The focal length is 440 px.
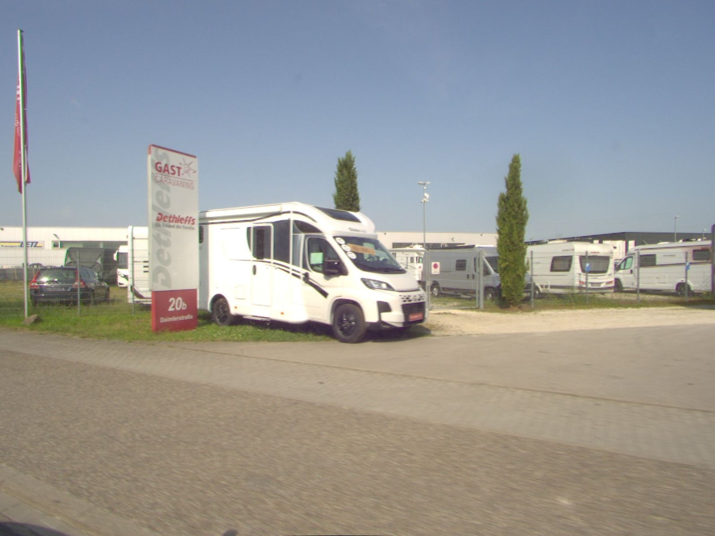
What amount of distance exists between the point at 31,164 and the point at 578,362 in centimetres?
1418

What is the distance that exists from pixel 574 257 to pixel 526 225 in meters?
4.77

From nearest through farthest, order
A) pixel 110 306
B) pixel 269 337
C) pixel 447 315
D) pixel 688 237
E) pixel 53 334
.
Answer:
pixel 269 337, pixel 53 334, pixel 447 315, pixel 110 306, pixel 688 237

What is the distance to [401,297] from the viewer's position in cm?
828

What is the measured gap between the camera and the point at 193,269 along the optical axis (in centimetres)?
1025

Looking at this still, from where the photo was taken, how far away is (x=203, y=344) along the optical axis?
8075 millimetres

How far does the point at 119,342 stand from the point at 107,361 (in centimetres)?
174

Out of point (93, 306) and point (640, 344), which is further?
point (93, 306)

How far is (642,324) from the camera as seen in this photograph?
452 inches

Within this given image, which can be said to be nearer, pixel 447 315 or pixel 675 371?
pixel 675 371

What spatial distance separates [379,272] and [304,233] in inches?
71.4

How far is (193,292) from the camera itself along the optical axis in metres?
10.3

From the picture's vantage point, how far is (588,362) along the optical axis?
6558mm

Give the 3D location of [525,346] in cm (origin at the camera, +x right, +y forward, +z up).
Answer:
(301, 801, -136)

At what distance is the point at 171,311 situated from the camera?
31.7ft

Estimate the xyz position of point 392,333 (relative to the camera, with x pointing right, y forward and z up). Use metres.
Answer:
(0.75, 9.67, -1.39)

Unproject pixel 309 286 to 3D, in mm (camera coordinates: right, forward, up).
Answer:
(-990, 9016, -358)

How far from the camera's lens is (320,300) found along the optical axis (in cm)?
882

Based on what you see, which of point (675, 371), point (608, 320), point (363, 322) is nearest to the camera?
point (675, 371)

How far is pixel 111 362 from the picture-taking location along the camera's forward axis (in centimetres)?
677

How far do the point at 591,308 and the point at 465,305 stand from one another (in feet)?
14.2

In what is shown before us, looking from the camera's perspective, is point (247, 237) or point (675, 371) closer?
point (675, 371)

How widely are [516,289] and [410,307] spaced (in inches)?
317
